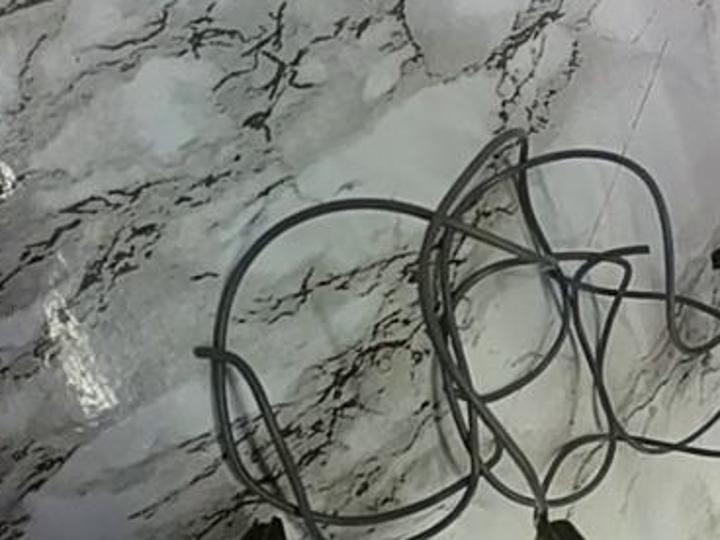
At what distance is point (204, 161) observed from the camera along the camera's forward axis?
0.11 m

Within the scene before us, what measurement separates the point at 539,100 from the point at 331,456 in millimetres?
96

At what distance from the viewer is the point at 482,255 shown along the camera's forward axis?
0.14 m

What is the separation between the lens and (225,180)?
0.375 feet

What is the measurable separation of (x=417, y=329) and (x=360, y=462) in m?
0.03

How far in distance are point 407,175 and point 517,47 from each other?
0.05 m

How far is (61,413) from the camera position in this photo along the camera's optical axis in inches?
3.93

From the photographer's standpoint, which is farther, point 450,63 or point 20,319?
point 450,63

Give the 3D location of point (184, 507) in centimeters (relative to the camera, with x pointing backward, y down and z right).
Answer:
(-11.1, 4.3, -3.1)

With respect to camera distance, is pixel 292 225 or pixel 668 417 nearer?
pixel 292 225

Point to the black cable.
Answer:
(550, 261)

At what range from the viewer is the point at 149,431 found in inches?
4.24

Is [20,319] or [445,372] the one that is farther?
[445,372]

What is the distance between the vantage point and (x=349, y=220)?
12.7 centimetres

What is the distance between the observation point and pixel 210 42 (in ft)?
0.37

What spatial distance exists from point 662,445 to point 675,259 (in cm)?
5.7

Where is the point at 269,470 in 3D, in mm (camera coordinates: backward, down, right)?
(-119, 37, -17)

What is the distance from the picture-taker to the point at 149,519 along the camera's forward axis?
0.352 feet
